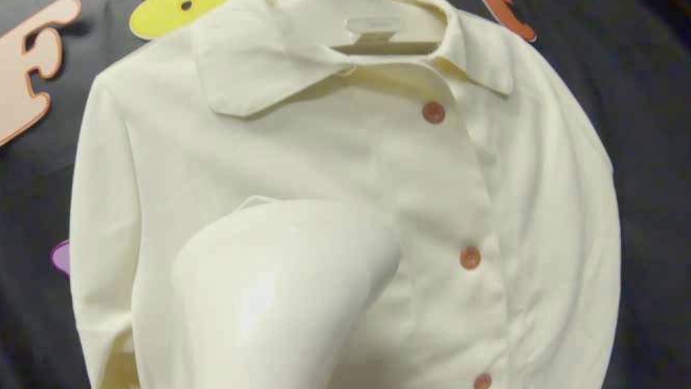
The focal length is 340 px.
> Along the viewing direction, how far away is the point at (503, 131)? Round it.
24 cm
> how far apart the point at (427, 266) and the point at (287, 44)
Round it.
17 cm
> please estimate depth for the point at (34, 90)
Round it.
39 cm
> How far is the point at (183, 202) to the point at (267, 380)? Round it.
12 cm
> Looking at this photo, what's the depth of the point at (267, 380)? Round it.
9 cm
